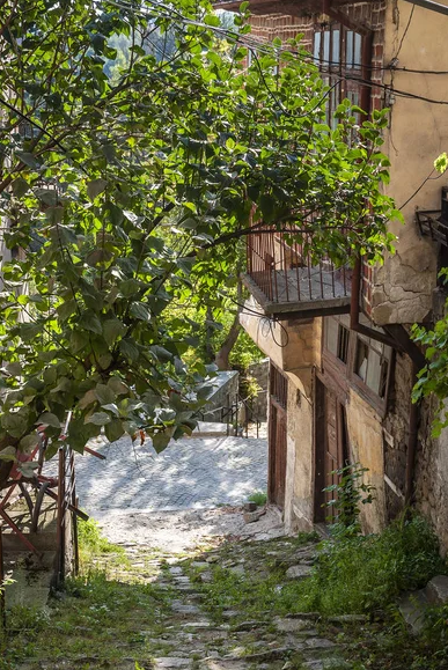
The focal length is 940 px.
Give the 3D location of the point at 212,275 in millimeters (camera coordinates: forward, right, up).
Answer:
(6672, -82, 418)

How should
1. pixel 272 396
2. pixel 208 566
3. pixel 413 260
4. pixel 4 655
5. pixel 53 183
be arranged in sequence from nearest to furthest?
pixel 53 183 → pixel 4 655 → pixel 413 260 → pixel 208 566 → pixel 272 396

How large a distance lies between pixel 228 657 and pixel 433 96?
16.9 feet

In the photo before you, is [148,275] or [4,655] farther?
[4,655]

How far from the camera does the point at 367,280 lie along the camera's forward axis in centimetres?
911

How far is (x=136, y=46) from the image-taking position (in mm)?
6179

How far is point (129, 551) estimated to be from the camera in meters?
13.8

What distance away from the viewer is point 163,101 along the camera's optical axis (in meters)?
6.43

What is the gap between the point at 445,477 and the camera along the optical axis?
844 centimetres

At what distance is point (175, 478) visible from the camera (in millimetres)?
20002

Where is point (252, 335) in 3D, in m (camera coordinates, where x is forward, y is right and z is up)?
(14.60, 0.45, 0.00)

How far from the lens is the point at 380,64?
27.6ft

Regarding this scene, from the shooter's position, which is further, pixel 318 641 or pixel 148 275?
pixel 318 641

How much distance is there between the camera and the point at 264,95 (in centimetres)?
639

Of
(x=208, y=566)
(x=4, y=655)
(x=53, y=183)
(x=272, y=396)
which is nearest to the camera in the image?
(x=53, y=183)

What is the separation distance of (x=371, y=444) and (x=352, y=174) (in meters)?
4.69

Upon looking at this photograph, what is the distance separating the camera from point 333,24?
1032 cm

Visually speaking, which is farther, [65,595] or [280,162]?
[65,595]

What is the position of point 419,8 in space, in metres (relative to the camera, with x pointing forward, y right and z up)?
(8.33, 1.73, 2.89)

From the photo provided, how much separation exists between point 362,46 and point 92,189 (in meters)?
5.04

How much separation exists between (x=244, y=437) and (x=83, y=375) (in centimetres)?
1945

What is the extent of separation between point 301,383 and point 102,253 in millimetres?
9146

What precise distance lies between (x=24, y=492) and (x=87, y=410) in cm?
618
